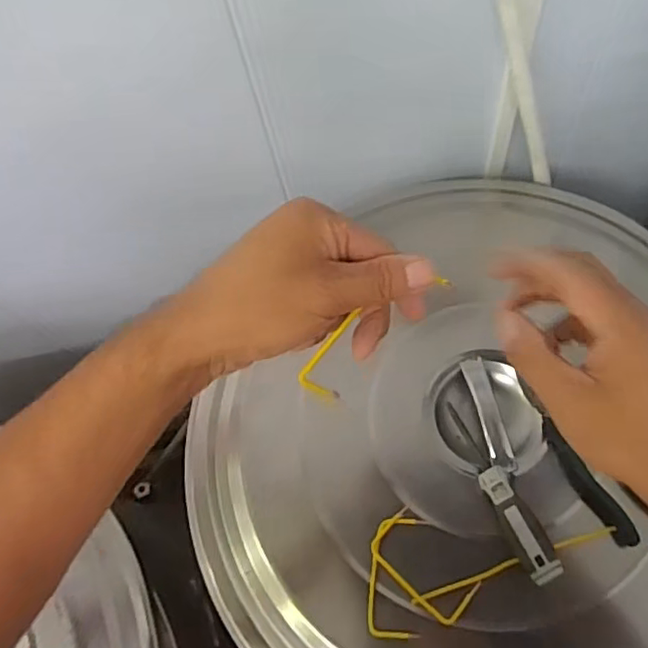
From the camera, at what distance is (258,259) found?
0.929ft

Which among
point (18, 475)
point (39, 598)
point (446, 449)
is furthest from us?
point (446, 449)

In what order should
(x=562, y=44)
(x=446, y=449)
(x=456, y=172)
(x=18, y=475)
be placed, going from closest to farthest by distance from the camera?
(x=18, y=475)
(x=446, y=449)
(x=562, y=44)
(x=456, y=172)

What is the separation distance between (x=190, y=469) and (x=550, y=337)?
44.4 centimetres

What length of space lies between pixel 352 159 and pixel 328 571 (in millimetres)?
463

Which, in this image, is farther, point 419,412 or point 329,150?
point 329,150

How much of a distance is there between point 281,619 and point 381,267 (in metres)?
0.420

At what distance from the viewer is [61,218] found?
841 mm

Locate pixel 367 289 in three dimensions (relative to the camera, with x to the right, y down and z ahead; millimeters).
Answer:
(23, -18, 295)

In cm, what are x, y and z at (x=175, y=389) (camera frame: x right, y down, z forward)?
(-6.6, 3.0, 28.6)

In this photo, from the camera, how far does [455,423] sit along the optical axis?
0.599m

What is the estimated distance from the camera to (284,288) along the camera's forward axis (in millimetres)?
281

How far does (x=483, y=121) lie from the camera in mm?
691

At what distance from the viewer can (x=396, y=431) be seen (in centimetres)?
61.3

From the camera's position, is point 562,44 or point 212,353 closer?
point 212,353

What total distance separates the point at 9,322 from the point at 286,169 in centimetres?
46.0

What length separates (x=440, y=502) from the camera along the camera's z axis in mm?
587

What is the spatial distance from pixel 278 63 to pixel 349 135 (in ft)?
0.426

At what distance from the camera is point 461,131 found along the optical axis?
0.707m

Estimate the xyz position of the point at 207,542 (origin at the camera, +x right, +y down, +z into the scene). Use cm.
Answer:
(-11.1, 21.6, 62.0)

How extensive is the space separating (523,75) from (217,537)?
1.851 ft

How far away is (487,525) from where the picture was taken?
0.567 metres

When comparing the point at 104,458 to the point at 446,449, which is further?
the point at 446,449
